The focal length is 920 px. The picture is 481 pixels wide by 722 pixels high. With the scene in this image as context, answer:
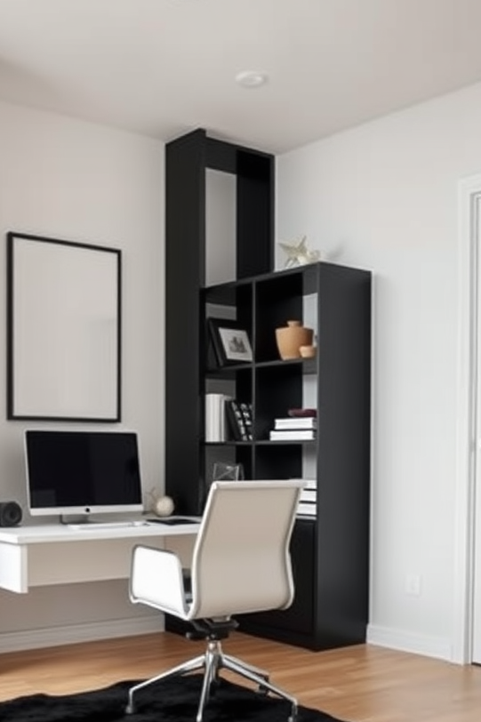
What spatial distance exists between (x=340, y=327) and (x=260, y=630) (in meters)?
1.71

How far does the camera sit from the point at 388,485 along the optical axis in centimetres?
487

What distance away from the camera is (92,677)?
4.03 metres

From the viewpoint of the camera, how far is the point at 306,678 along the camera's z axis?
4.01 m

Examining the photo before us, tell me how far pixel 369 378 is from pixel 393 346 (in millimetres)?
227

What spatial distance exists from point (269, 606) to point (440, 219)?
226 cm

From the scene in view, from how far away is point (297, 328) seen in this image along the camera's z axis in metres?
4.96

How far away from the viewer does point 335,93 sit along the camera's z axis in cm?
480

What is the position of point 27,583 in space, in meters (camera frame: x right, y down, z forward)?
(-0.92, 0.96, 3.88)

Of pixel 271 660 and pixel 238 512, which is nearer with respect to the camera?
pixel 238 512

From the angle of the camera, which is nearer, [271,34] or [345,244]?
[271,34]

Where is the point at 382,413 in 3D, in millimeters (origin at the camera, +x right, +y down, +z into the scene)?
(755, 282, 4944)

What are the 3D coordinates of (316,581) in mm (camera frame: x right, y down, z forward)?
(387, 1125, 4624)

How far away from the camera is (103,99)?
4.88 metres

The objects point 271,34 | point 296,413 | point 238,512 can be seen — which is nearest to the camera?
point 238,512

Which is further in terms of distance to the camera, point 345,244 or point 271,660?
point 345,244

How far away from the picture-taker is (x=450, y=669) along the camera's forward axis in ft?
13.9

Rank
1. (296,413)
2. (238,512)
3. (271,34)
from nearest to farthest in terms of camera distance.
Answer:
(238,512) < (271,34) < (296,413)

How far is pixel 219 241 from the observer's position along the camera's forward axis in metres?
5.70

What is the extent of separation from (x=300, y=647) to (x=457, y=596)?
33.9 inches

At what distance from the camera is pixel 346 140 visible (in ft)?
17.4

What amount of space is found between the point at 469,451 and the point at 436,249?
1031 mm

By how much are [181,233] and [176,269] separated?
207 mm
